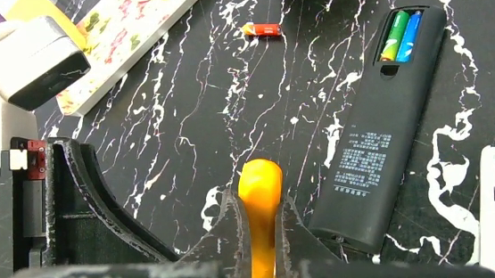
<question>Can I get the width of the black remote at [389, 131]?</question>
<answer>0.044m</answer>
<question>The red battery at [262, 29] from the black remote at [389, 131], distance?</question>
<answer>0.184m</answer>
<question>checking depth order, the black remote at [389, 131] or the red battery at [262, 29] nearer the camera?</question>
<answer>The black remote</answer>
